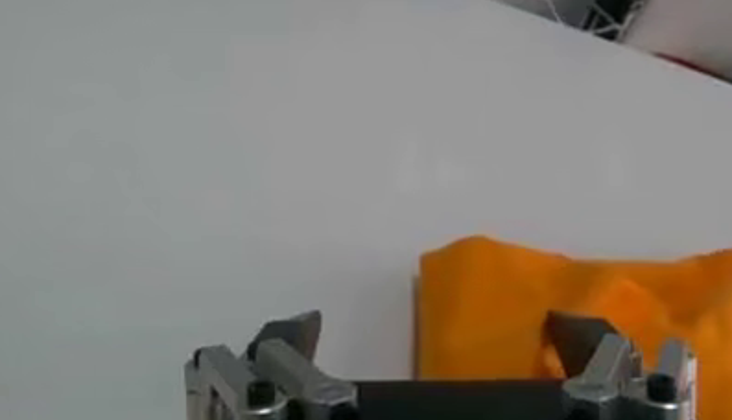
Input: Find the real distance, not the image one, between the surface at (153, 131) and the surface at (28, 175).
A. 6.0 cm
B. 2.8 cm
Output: A
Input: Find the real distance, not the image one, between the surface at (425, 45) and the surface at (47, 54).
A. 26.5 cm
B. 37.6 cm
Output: A
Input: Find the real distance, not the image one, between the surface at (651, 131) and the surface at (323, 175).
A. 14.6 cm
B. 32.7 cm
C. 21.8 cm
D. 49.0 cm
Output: B
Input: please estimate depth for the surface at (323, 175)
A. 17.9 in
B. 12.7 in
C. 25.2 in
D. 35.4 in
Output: B
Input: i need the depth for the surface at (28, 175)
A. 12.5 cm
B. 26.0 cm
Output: B
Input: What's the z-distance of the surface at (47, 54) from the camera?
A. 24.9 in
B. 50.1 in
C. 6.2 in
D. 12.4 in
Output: D
